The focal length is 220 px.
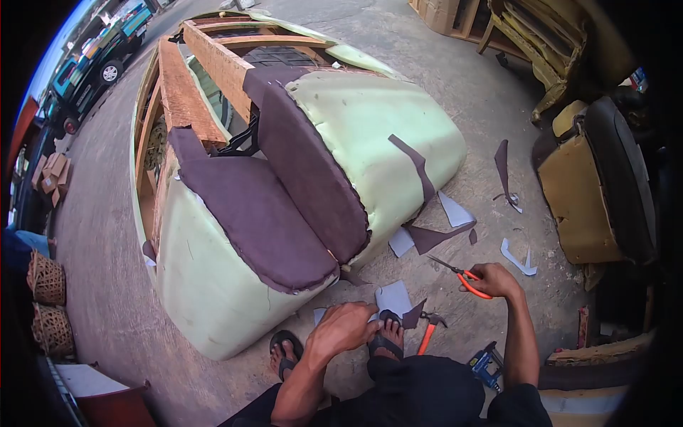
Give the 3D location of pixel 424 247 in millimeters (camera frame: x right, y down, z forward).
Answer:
(262, 88, 629)

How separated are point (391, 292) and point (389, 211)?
1.236 ft

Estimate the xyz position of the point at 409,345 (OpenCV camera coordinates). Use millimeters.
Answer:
(214, 382, 556)

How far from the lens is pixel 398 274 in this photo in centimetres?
61.5

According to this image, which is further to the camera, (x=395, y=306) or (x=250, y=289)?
(x=395, y=306)

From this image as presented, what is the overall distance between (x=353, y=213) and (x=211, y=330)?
38.8 centimetres

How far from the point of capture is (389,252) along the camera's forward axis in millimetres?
632

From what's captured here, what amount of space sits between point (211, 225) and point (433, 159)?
418mm

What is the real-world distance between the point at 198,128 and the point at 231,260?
291 millimetres

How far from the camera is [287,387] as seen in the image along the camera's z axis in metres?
0.29

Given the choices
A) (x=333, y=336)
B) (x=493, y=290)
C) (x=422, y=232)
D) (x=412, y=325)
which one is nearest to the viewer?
(x=333, y=336)

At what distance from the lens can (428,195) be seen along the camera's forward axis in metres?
0.39

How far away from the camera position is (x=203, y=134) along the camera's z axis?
350 millimetres

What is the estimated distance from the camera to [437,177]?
41.6 centimetres

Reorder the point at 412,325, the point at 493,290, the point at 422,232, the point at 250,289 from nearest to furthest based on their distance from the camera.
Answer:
the point at 250,289 → the point at 493,290 → the point at 412,325 → the point at 422,232

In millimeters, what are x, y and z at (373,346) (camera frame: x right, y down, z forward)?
(94, 354, 525)

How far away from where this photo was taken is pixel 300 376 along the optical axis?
0.29 metres

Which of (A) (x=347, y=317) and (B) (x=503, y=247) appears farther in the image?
(B) (x=503, y=247)

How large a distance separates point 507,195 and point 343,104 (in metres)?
0.71

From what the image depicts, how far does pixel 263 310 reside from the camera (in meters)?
0.29

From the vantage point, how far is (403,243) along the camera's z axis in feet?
2.05

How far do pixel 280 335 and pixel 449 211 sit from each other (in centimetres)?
65.7
